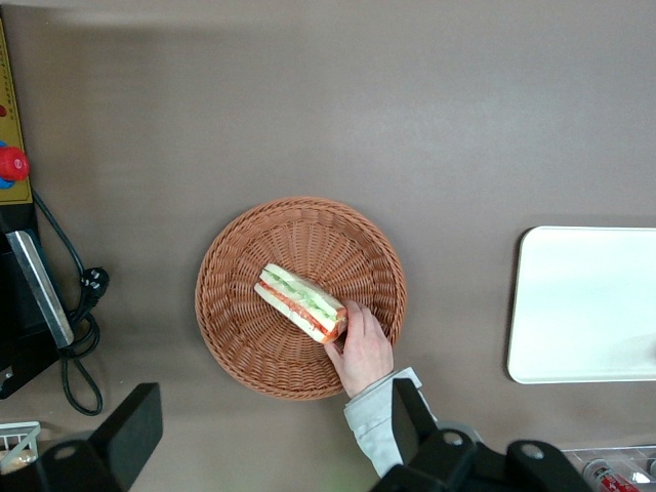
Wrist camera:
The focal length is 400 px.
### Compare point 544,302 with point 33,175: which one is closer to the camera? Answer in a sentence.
Point 33,175 sits closer.

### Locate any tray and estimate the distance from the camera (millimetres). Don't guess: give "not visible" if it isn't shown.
583,308, 652 mm

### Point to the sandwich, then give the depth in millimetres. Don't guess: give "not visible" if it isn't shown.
300,300, 509 mm

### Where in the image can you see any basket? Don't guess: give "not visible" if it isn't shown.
236,308

